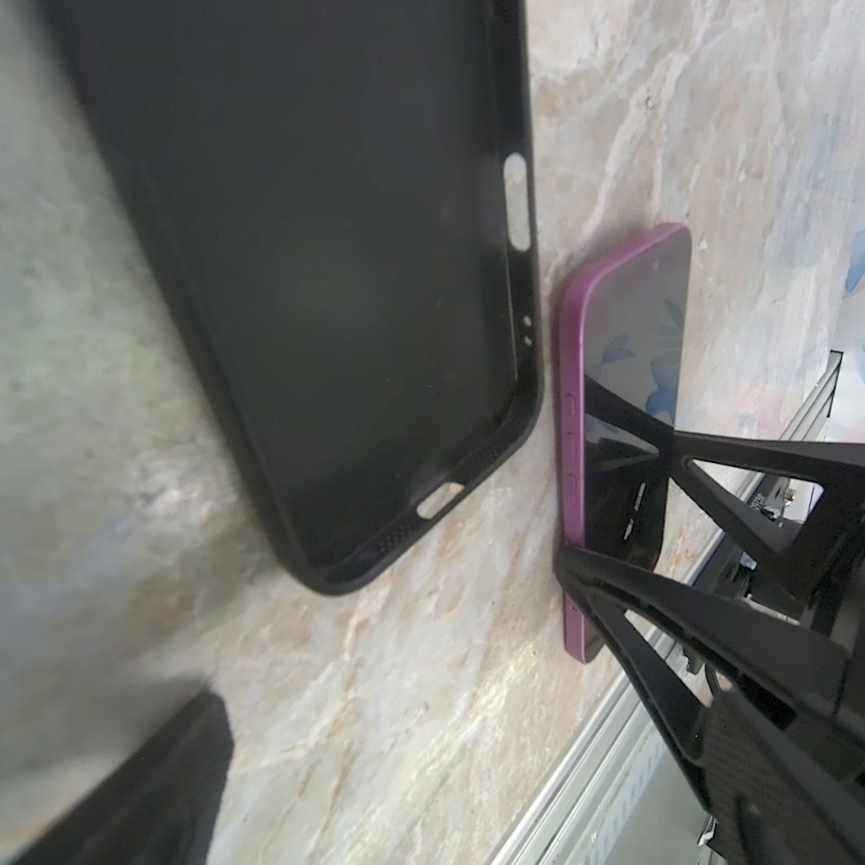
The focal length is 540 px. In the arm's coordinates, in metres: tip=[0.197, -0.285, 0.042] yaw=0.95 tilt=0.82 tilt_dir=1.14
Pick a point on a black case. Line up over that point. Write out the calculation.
Black case: pixel (297, 67)
Going straight down, the gripper lands at: (346, 628)
Error right in the picture ≈ -0.003 m
Error up in the picture ≈ 0.099 m
Picture right, in the arm's axes = (cos(yaw), sin(yaw)) = (cos(0.95), sin(0.95)) = (0.582, 0.813)
Picture up, in the arm's axes = (-sin(yaw), cos(yaw)) = (-0.813, 0.582)
Move = error right * picture right + error up * picture up = -0.003 * (0.582, 0.813) + 0.099 * (-0.813, 0.582) = (-0.082, 0.055) m
Goal = tip + move = (0.197, -0.285) + (-0.082, 0.055) = (0.115, -0.230) m
Distance to move = sqrt((-0.082)^2 + 0.055^2) = 0.099 m
Lined up before moving (within 0.02 m)? 0.099 >= 0.02, so no
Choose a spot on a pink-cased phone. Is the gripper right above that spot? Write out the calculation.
Pink-cased phone: pixel (664, 236)
Going straight down, the gripper lands at: (346, 628)
Error right in the picture ≈ 0.121 m
Error up in the picture ≈ 0.074 m
Picture right, in the arm's axes = (cos(yaw), sin(yaw)) = (cos(0.95), sin(0.95)) = (0.582, 0.813)
Picture up, in the arm's axes = (-sin(yaw), cos(yaw)) = (-0.813, 0.582)
Move = error right * picture right + error up * picture up = 0.121 * (0.582, 0.813) + 0.074 * (-0.813, 0.582) = (0.010, 0.141) m
Goal = tip + move = (0.197, -0.285) + (0.010, 0.141) = (0.207, -0.144) m
Distance to move = sqrt(0.010^2 + 0.141^2) = 0.141 m
Lined up (within 0.02 m)? 0.141 >= 0.02, so no
